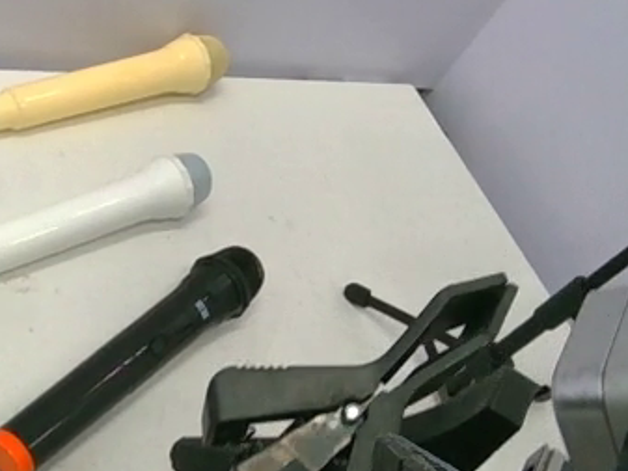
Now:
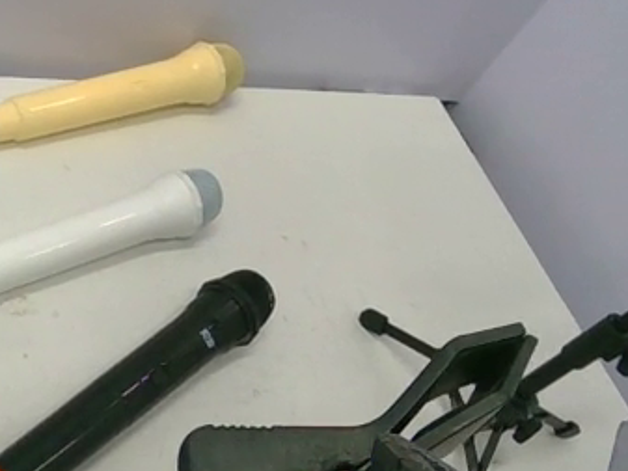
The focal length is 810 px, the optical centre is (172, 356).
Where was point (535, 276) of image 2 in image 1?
[508, 249]
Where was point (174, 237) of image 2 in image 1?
[167, 217]
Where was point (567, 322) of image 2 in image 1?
[538, 290]
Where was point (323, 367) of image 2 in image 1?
[311, 338]
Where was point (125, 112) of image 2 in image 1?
[116, 101]
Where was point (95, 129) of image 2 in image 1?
[88, 118]
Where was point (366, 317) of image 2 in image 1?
[350, 291]
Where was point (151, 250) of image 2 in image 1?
[145, 230]
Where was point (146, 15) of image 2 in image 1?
[134, 8]
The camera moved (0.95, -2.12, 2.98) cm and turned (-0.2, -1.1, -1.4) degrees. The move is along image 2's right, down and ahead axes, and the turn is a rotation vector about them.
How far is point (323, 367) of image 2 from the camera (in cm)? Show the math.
Same point in image 1: (311, 338)
Lens distortion: small
Without the rotation = (311, 338) rotated by (0.2, 1.1, 1.4) degrees = (328, 339)
Parallax in y = 339 - 367 = -28 px
Pixels from centre = 339 - 356 = -17 px
Depth = (focal length · move down - pixels from centre · move ahead) / parallax = (810 · (-2.12) - (-17) · 2.98) / (-28) = (-1717.2 - (-50.66)) / (-28) = -1666.54 / (-28) = 59.5 cm
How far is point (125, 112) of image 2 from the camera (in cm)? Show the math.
Same point in image 1: (116, 101)
Lens distortion: small
Without the rotation = (116, 101) rotated by (0.2, 1.1, 1.4) degrees = (138, 97)
Parallax in y = 97 - 112 = -15 px
Pixels from centre = 97 - 356 = -259 px
Depth = (focal length · move down - pixels from centre · move ahead) / parallax = (810 · (-2.12) - (-259) · 2.98) / (-15) = (-1717.2 - (-771.82)) / (-15) = -945.38 / (-15) = 63.0 cm
